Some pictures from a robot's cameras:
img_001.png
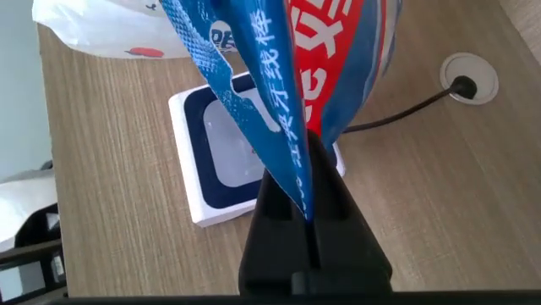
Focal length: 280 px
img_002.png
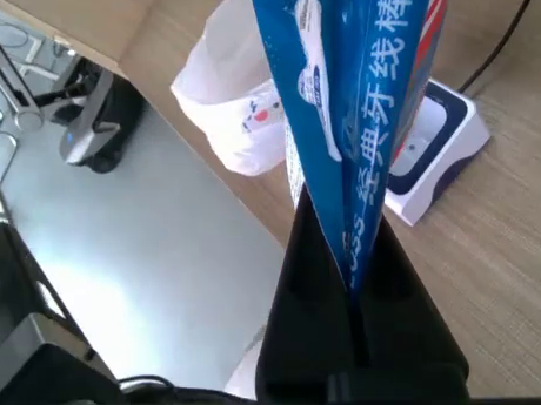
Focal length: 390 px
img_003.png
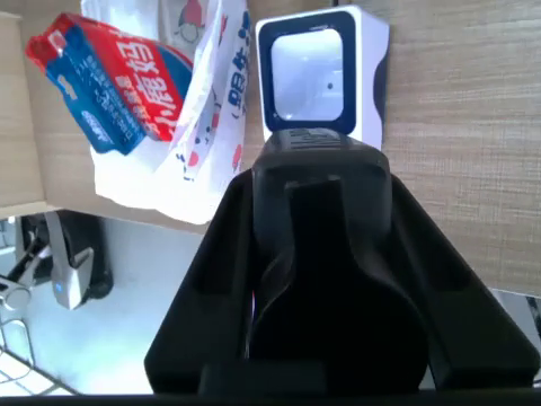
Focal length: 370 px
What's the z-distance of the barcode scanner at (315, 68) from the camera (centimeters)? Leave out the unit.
27.6

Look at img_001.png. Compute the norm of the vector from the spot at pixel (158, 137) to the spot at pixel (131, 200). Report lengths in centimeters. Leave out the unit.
5.6

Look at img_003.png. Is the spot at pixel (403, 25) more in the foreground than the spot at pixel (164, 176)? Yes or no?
Yes

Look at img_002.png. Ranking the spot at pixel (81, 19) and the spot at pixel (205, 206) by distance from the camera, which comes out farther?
spot at pixel (205, 206)

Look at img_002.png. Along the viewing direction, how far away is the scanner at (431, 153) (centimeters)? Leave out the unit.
29.4

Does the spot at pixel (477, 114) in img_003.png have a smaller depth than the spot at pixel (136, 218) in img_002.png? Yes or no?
Yes

